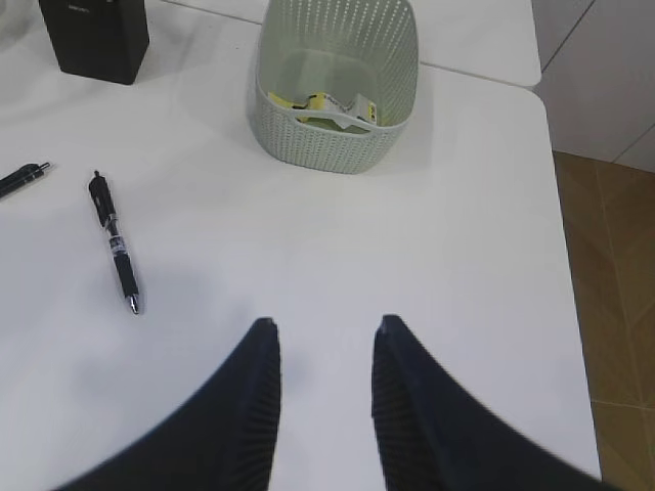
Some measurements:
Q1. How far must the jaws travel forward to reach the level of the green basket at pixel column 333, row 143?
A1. About 354 mm along the axis.

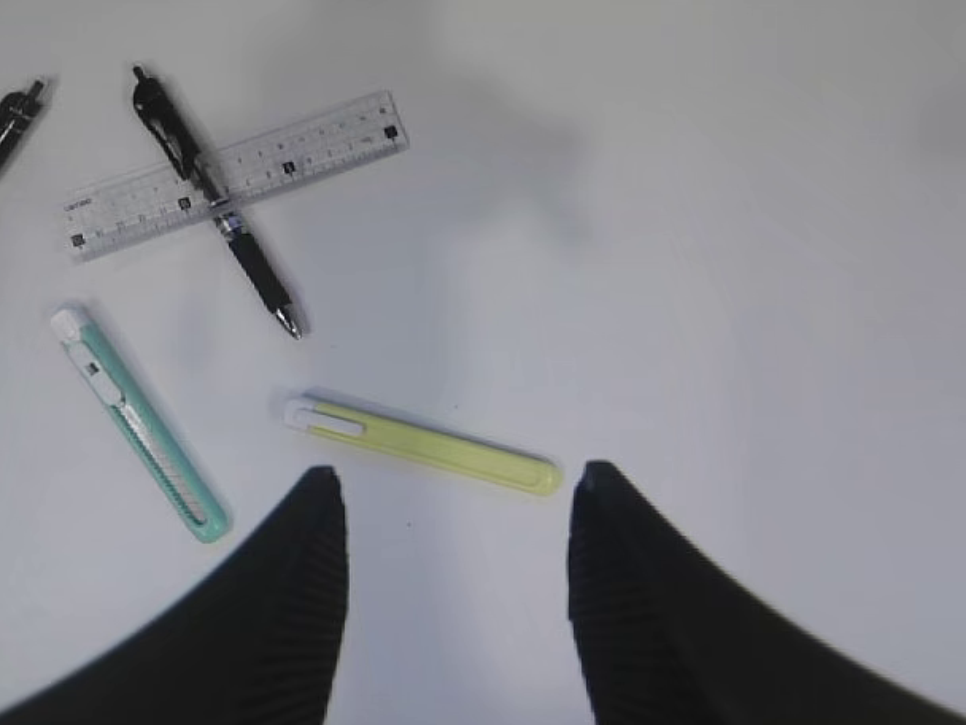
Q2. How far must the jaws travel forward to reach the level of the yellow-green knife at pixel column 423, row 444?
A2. About 200 mm along the axis.

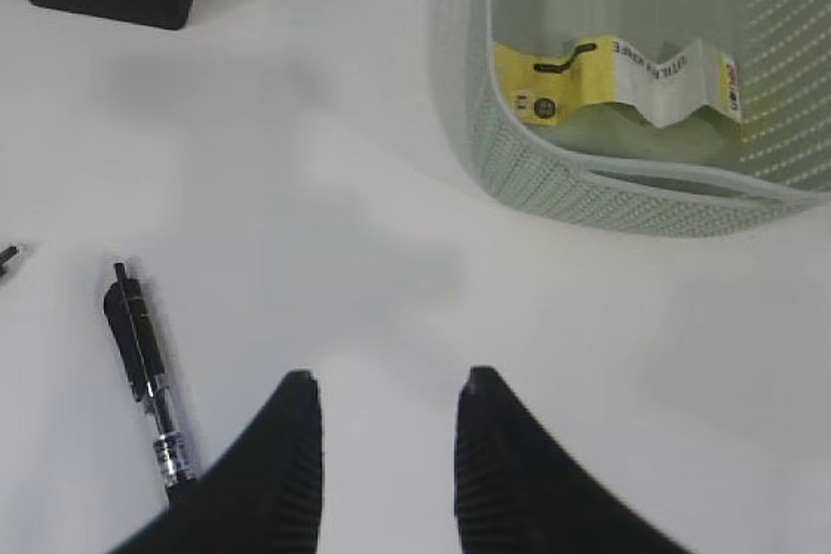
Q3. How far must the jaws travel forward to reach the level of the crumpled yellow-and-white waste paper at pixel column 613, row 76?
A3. About 225 mm along the axis.

